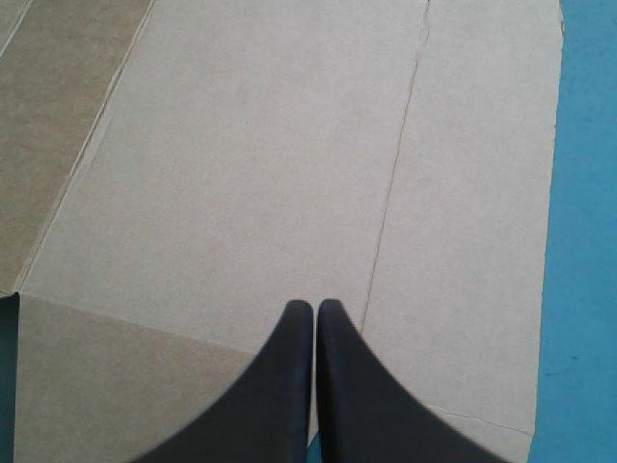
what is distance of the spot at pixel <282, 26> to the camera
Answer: Around 34.0 centimetres
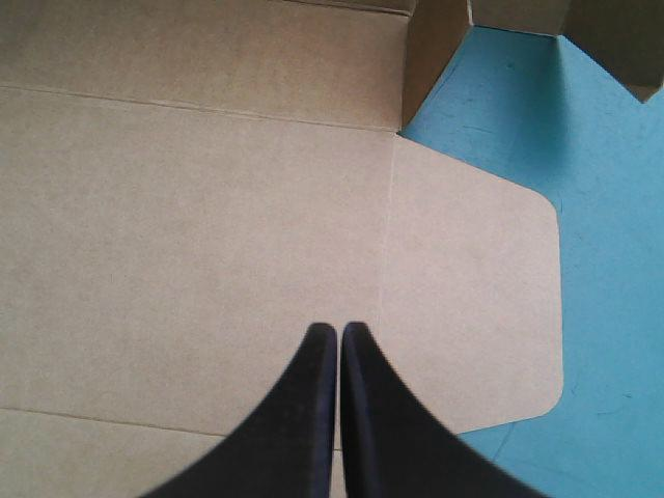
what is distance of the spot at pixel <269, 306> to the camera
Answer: Around 27.7 centimetres
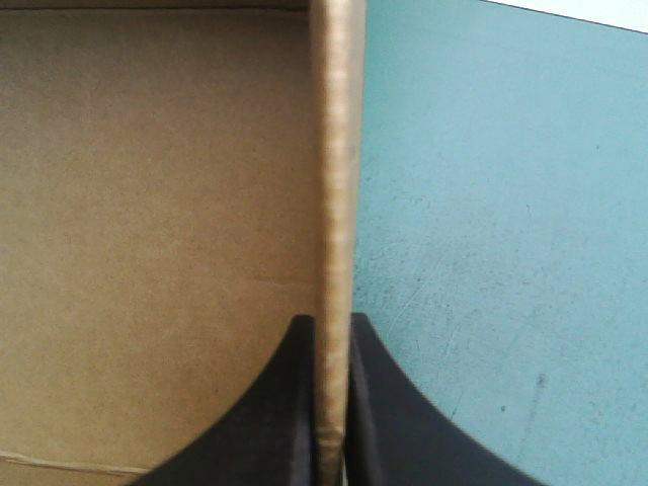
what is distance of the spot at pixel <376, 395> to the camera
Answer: Around 8.3 centimetres
